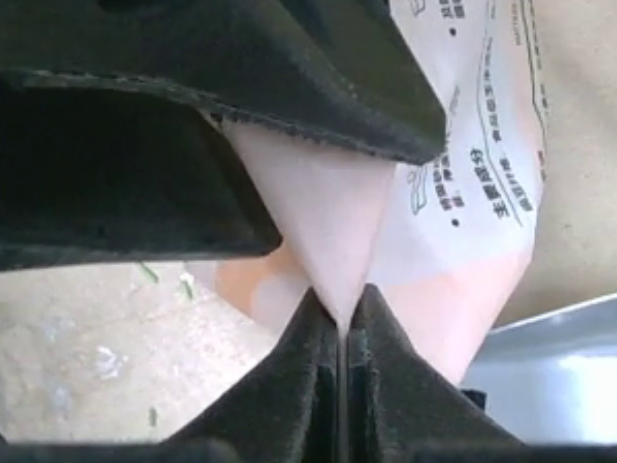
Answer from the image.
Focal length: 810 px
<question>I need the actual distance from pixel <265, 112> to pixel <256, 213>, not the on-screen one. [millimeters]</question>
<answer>Approx. 40mm.</answer>
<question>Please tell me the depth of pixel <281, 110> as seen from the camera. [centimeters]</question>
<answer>Approx. 9.4cm.</answer>
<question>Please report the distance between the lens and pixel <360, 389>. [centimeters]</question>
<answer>Approx. 9.5cm.</answer>
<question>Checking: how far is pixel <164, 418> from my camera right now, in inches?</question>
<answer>Approx. 12.2in.</answer>
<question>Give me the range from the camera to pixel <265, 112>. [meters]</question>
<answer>Approx. 0.093m.</answer>
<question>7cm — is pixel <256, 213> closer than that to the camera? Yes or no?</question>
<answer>No.</answer>
